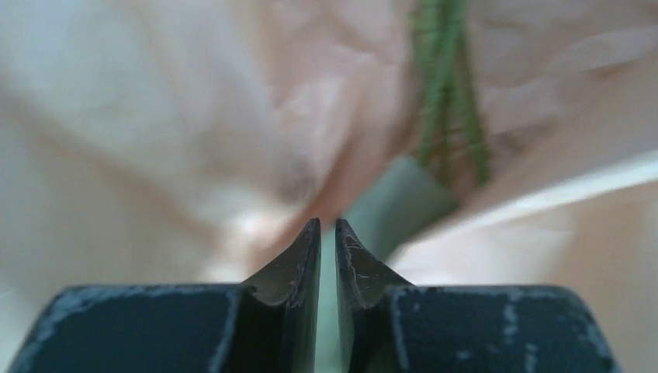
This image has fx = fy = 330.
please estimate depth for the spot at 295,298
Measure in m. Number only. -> 0.067
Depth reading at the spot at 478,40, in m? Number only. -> 0.159
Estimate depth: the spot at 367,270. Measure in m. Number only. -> 0.087
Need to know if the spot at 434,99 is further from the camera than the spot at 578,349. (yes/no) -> yes
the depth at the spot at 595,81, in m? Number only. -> 0.170
